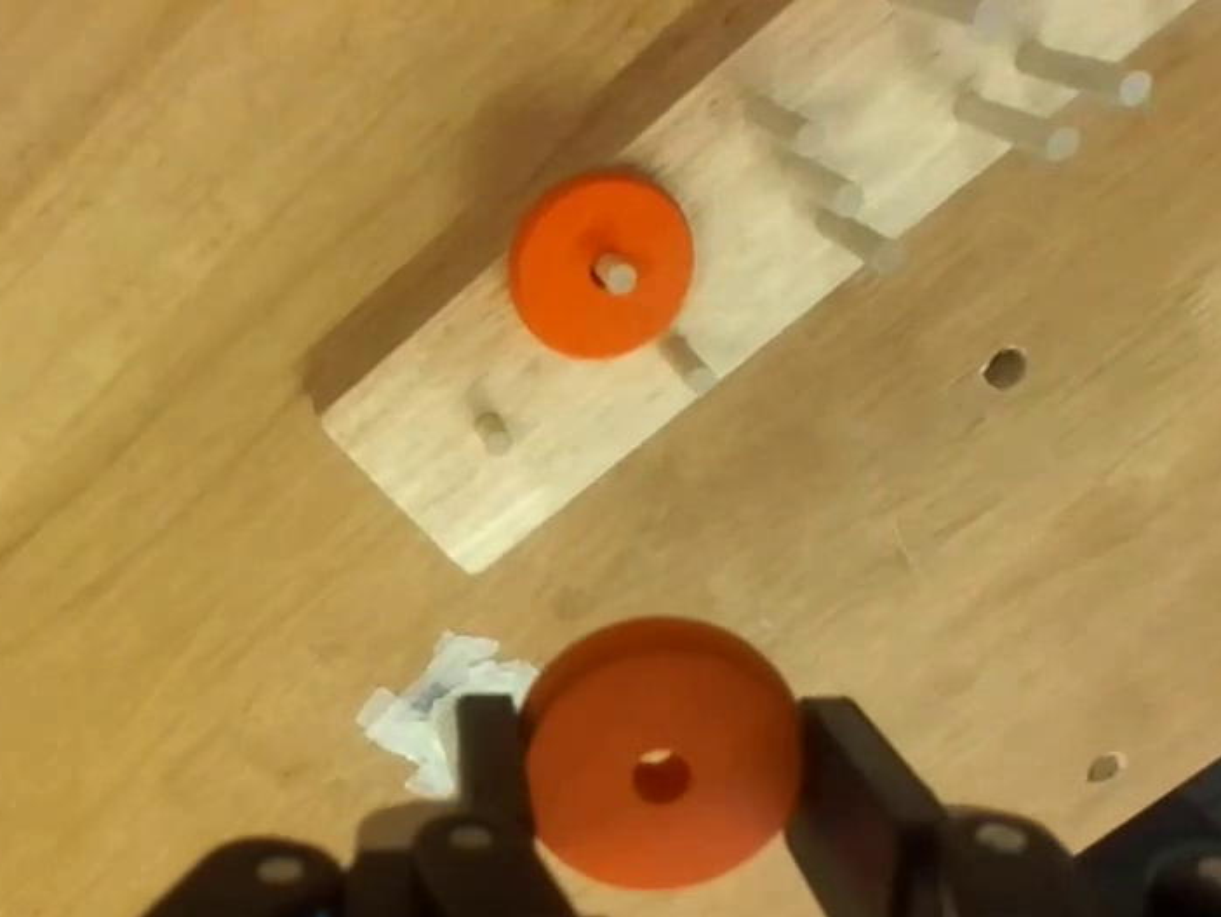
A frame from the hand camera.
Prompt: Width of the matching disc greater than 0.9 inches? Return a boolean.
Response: true

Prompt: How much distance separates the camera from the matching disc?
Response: 9.9 inches

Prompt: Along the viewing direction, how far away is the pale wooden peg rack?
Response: 11.0 inches

